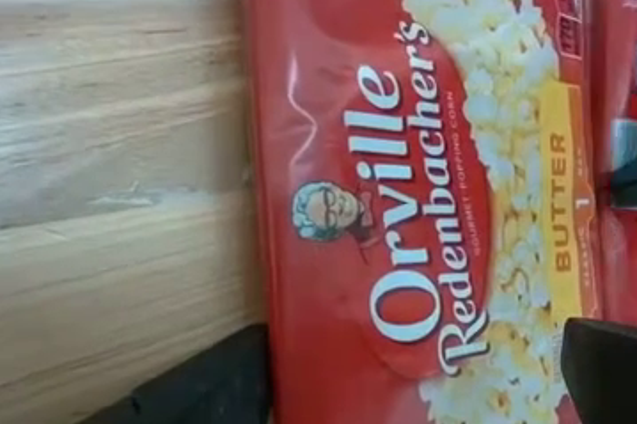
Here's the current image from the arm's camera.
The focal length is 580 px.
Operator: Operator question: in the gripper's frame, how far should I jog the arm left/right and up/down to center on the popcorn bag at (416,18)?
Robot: right by 0.2 cm, then up by 6.0 cm
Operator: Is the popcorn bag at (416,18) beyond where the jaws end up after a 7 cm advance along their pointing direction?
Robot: no
